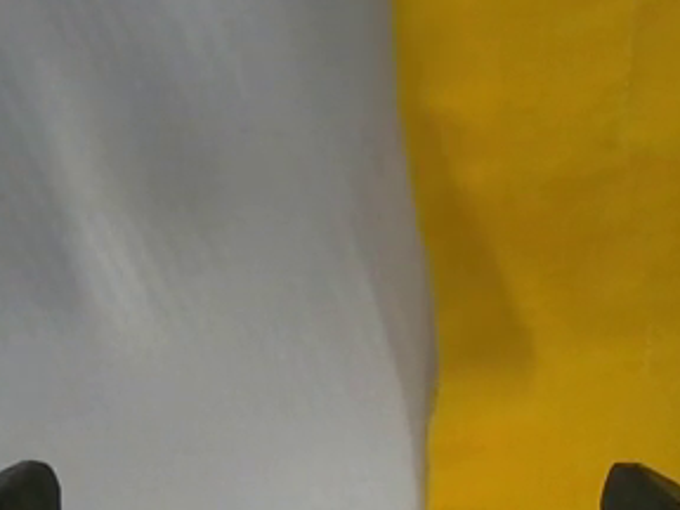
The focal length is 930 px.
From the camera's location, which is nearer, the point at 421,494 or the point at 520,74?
the point at 520,74

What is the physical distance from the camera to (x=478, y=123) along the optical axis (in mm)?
166

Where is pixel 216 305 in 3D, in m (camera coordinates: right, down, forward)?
(-0.023, 0.010, 0.175)

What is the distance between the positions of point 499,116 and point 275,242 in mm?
46

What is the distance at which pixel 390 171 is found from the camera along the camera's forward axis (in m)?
0.169

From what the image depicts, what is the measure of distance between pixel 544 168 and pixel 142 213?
73mm

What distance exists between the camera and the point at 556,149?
17.0 cm

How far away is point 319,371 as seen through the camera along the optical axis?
0.185 metres

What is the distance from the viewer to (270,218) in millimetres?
169

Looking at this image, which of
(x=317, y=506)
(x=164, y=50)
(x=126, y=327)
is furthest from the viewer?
(x=317, y=506)

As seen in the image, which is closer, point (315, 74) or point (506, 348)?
point (315, 74)

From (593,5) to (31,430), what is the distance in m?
0.131

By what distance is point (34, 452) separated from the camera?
0.602 feet

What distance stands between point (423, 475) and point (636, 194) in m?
0.075

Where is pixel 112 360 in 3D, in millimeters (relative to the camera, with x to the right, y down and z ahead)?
(-44, 20, 177)

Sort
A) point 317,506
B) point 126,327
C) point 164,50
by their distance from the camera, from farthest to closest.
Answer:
1. point 317,506
2. point 126,327
3. point 164,50

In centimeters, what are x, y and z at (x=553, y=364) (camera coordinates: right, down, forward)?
(4.5, 2.3, 19.2)

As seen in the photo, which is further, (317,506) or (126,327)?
(317,506)

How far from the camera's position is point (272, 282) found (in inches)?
6.89

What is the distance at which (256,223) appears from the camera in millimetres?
169

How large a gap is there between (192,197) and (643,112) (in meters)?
0.082

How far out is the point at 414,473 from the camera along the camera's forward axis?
0.201m

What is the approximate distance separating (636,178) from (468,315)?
0.134 ft
